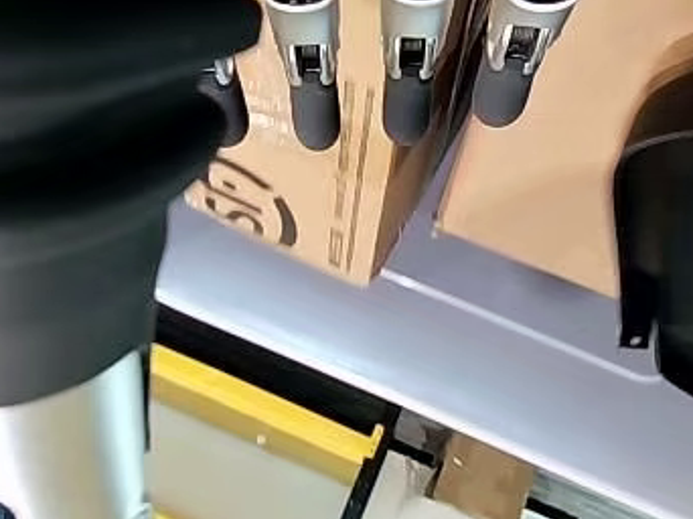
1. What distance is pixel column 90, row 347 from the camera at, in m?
Around 0.067 metres.
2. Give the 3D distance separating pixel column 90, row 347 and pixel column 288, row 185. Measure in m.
Around 0.283 metres.
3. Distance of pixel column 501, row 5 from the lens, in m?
Around 0.121 metres.
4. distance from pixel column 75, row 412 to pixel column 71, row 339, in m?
Around 0.010 metres.
